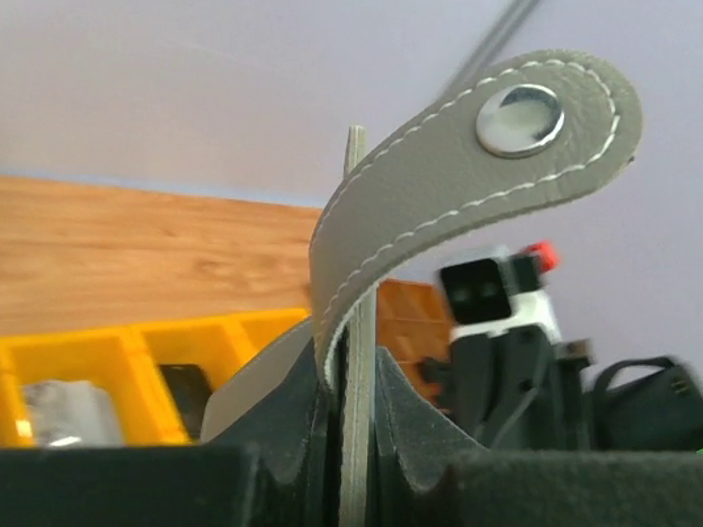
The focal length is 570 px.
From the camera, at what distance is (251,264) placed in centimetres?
86.9

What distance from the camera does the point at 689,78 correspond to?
794 millimetres

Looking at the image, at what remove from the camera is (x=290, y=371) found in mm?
117

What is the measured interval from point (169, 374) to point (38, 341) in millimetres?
158

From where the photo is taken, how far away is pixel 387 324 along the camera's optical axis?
909 mm

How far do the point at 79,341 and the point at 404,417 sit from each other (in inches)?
20.16

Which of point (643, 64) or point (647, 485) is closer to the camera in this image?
point (647, 485)

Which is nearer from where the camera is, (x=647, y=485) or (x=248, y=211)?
(x=647, y=485)

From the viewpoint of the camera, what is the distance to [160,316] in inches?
27.39

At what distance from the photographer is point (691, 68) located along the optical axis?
31.22 inches

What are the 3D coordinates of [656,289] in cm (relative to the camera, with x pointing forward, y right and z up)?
(81.9, 44.7, -3.8)

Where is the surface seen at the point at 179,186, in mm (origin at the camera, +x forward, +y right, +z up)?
(885, -267, 118)

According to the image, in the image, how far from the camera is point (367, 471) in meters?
0.087

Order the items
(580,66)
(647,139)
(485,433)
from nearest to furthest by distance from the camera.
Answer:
(580,66) < (485,433) < (647,139)

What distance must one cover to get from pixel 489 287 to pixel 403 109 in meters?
0.760

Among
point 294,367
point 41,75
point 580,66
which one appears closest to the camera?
point 580,66

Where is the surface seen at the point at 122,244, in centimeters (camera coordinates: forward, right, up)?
(74.4, -29.9, 2.4)

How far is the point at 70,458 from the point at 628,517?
0.109 feet

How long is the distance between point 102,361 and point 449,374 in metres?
0.390

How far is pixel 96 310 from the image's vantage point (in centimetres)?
64.8

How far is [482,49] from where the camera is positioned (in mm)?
1002

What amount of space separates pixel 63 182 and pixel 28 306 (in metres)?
0.224

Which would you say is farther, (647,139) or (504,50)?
(504,50)
